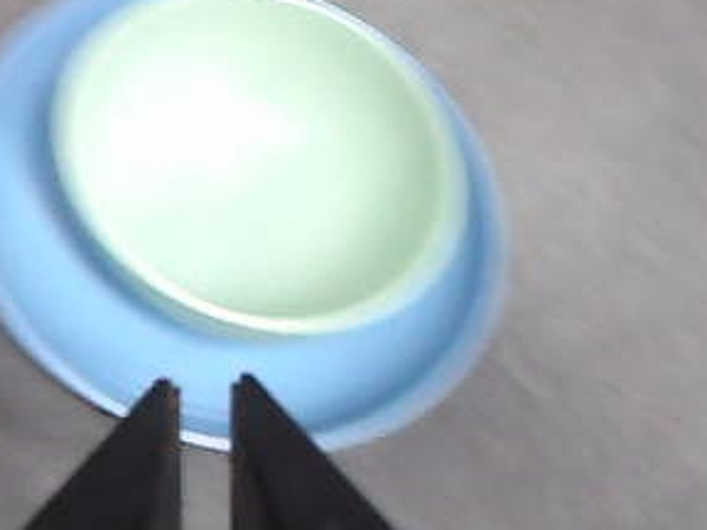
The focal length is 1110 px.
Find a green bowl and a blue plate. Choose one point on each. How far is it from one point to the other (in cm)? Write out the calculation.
Green bowl: pixel (256, 153), depth ≈ 43.2 cm
Blue plate: pixel (354, 386), depth ≈ 38.5 cm
Difference across the image ≈ 8.6 cm
Depth difference = 43.2 - 38.5 = 4.7 cm
Total distance = √(difference across the image² + depth difference²) = √(8.6² + 4.7²) = 9.8 cm
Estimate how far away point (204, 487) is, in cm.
37.0
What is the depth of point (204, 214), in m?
0.417
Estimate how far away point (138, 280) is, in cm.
36.8
